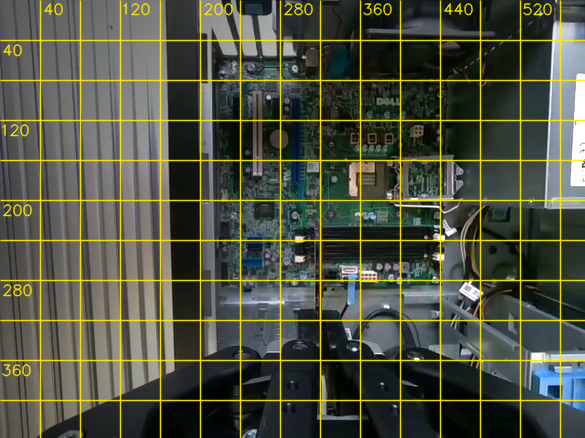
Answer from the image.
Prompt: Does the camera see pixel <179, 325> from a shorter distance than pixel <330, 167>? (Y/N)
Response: Y

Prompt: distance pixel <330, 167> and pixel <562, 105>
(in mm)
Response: 204 millimeters

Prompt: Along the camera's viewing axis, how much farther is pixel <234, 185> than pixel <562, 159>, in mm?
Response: 131 millimeters

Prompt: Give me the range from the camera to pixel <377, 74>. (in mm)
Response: 333 millimeters

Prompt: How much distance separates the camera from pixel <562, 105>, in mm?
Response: 250 millimeters

